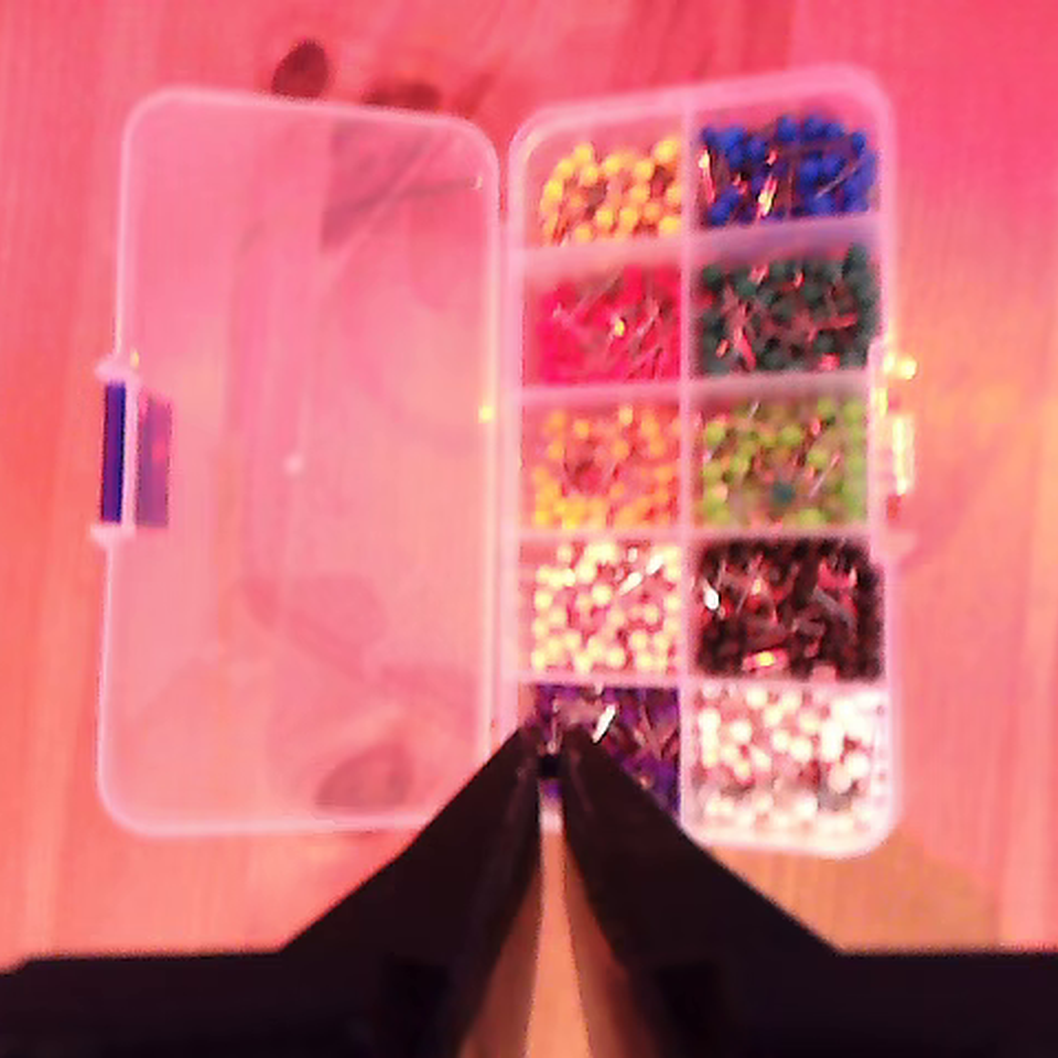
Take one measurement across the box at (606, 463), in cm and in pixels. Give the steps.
Physical size ≈ 12.9 cm
Edge pixels: (104, 468), (884, 461)
Size in pixels = sqrt((884 - 104)^2 + (468 - 461)^2) = 780 px
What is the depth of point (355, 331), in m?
0.205
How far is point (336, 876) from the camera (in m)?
0.198
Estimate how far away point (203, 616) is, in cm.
21.1
